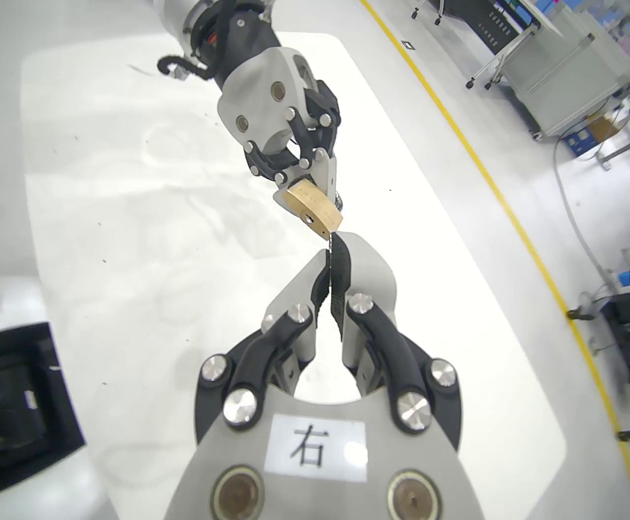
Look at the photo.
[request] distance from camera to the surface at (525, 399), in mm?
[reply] 367
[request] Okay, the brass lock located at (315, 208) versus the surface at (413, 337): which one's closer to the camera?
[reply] brass lock located at (315, 208)
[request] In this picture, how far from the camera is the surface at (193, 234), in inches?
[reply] 11.9
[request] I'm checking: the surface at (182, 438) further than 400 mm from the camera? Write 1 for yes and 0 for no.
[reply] 0
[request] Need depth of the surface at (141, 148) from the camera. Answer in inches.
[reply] 12.5
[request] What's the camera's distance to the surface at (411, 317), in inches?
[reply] 13.9
